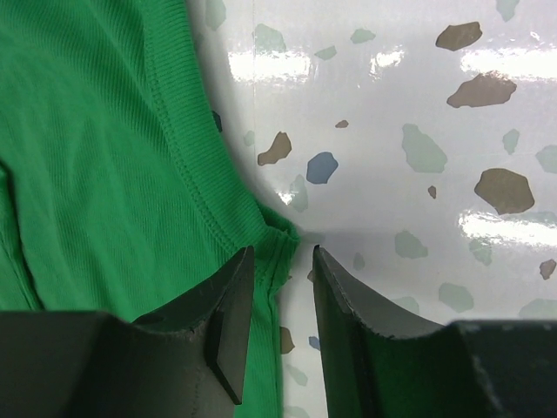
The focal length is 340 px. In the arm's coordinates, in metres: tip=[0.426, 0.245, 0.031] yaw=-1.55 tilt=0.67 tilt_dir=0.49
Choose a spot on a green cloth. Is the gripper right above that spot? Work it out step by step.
Green cloth: pixel (126, 205)
Going straight down, the gripper lands at: (290, 246)
Error right in the image ≈ -0.092 m
Error up in the image ≈ 0.013 m
Image right, in the arm's axes = (cos(yaw), sin(yaw)) = (cos(-1.55), sin(-1.55)) = (0.021, -1.000)
Image up, in the arm's axes = (-sin(yaw), cos(yaw)) = (1.000, 0.021)
Move = error right × image right + error up × image up = -0.092 × (0.021, -1.000) + 0.013 × (1.000, 0.021) = (0.011, 0.092) m
Goal = tip + move = (0.426, 0.245) + (0.011, 0.092) = (0.437, 0.337) m
Distance to move = √(0.011² + 0.092²) = 0.093 m
Lined up (within 0.02 m)? 0.093 ≥ 0.02, so no
